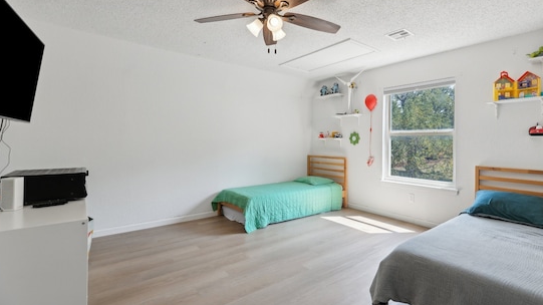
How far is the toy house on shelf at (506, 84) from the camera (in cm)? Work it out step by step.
Edges: (504, 70), (504, 99)
True span ≈ 33.2 cm
Span in the image = 99 - 70 = 29 px
Focal length ≈ 260 px
Depth = focal length × true span / span in the image = 260 × 33.2 / 29 = 297.7 cm
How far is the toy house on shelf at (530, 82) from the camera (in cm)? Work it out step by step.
Edges: (528, 71), (528, 96)
True span ≈ 27.9 cm
Span in the image = 96 - 71 = 25 px
Depth = focal length × true span / span in the image = 260 × 27.9 / 25 = 290.2 cm
